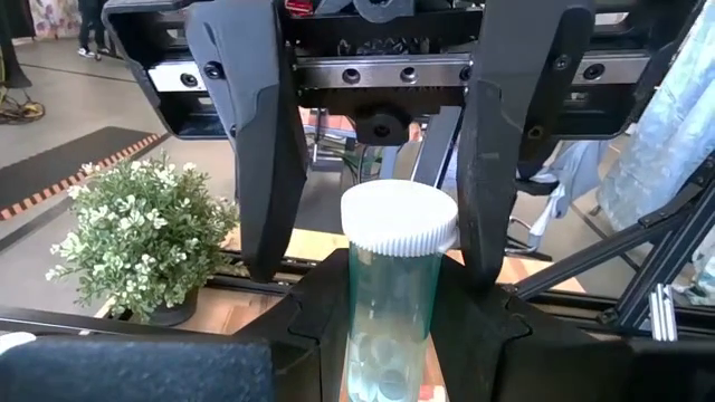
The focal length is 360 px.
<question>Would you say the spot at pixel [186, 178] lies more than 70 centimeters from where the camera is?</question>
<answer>nope</answer>
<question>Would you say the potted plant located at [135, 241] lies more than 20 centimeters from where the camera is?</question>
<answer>yep</answer>
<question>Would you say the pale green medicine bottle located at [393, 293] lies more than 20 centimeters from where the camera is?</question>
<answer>nope</answer>
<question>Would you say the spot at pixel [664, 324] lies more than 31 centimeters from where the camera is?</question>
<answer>yep</answer>
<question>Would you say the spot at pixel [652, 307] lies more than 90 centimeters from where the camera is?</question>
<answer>nope</answer>
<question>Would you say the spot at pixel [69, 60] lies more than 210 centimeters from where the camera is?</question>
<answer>yep</answer>
